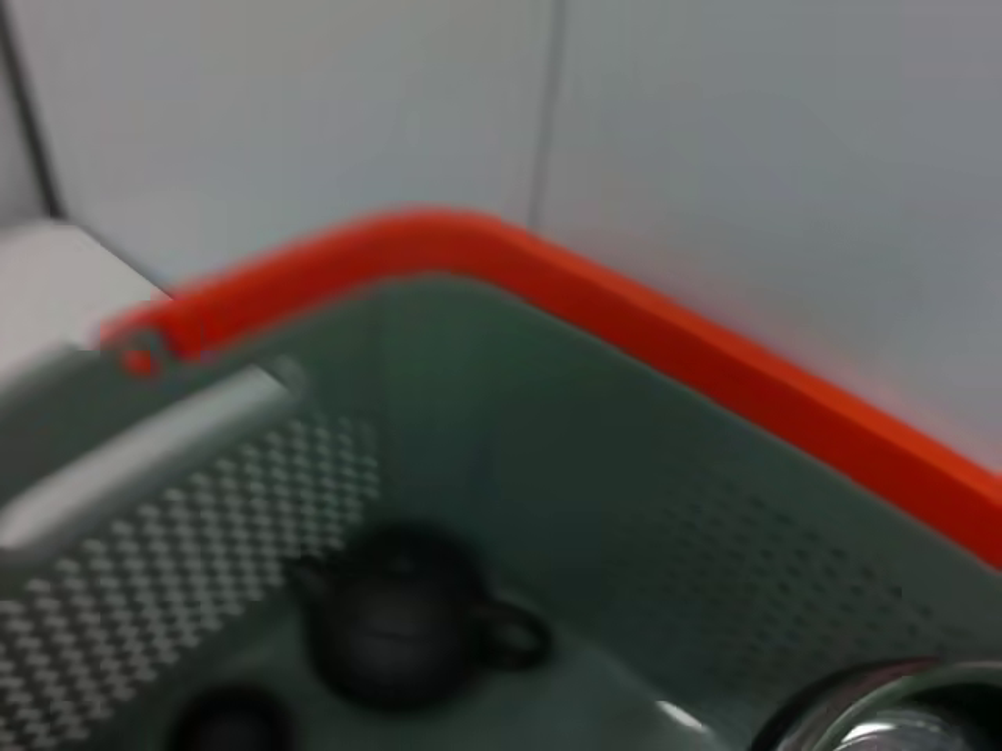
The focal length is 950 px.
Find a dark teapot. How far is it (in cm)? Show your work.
Position in the image: (404, 625)
Endpoints: (309, 652), (485, 587)
Span in the image = sqrt((485 - 309)^2 + (652 - 587)^2) = 188 px
True span ≈ 7.7 cm
Distance = focal length * true span / span in the image = 950 * 7.7 / 188 = 38.9 cm
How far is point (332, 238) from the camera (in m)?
0.338
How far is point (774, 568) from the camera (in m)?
0.335
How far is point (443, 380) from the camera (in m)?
0.387
